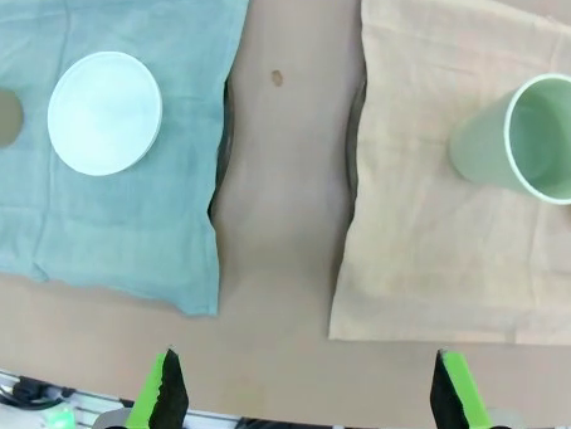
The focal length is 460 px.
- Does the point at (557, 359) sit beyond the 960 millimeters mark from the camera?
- no
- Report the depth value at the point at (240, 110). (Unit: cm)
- Roughly 43.7 centimeters.
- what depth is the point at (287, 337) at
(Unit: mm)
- Around 455 millimeters.
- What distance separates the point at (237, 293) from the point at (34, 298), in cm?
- Roughly 24.2 centimeters in a straight line.
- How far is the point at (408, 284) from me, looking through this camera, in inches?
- Roughly 16.5 inches.
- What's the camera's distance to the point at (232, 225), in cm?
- The camera is 44.7 centimeters from the point at (232, 225).
